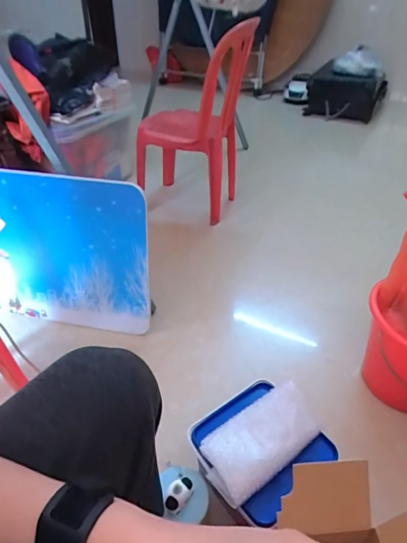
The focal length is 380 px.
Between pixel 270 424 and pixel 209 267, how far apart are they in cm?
62.3

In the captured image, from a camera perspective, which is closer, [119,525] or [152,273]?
[119,525]

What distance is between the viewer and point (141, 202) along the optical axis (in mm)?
801

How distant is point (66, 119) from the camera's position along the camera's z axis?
110.8cm

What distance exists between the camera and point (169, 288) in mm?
1085

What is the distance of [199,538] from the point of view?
213 millimetres

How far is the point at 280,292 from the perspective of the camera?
1073 mm

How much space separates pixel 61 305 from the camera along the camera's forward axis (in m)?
0.951

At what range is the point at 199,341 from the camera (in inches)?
37.35

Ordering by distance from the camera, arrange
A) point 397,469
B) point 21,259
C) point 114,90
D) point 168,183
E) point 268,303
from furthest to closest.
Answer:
point 168,183
point 114,90
point 268,303
point 21,259
point 397,469

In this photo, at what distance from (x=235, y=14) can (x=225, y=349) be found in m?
1.358

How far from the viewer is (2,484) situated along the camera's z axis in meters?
0.264

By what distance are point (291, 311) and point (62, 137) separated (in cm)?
86.9

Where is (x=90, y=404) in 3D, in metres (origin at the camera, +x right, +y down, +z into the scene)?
(-0.099, 0.117, 0.337)

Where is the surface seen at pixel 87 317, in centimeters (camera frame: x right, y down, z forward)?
(-28.7, 11.3, 94.6)

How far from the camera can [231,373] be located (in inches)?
34.14

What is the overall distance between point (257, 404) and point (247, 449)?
3.09 inches

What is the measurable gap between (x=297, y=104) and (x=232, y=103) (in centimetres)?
156.1

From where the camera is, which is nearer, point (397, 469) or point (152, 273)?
point (397, 469)

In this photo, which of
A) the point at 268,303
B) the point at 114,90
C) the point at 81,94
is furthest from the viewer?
the point at 114,90

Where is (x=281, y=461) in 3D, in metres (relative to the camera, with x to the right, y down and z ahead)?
(0.119, 0.292, 0.588)

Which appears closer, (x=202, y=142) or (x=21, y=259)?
(x=21, y=259)

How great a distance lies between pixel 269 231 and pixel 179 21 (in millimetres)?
1463
